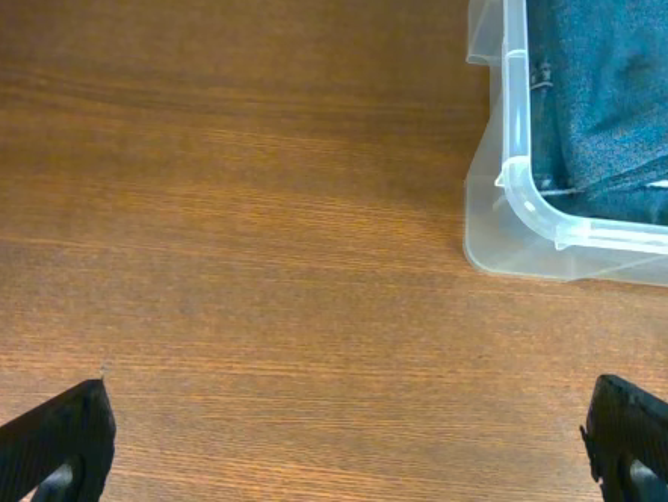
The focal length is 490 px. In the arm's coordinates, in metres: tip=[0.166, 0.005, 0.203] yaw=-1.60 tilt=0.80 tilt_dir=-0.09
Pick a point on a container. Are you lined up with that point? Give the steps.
Container: pixel (526, 239)
Going straight down, the gripper lands at: (328, 404)
Error right in the picture ≈ 0.081 m
Error up in the picture ≈ 0.067 m
Picture right, in the arm's axes = (cos(yaw), sin(yaw)) = (cos(-1.60), sin(-1.60)) = (-0.029, -1.000)
Picture up, in the arm's axes = (-sin(yaw), cos(yaw)) = (1.000, -0.029)
Move = error right × picture right + error up × picture up = 0.081 × (-0.029, -1.000) + 0.067 × (1.000, -0.029) = (0.065, -0.083) m
New position = tip + move = (0.166, 0.005) + (0.065, -0.083) = (0.231, -0.078) m
Distance to move = √(0.065² + (-0.083)²) = 0.105 m
Lined up (within 0.02 m)? 0.105 ≥ 0.02, so no
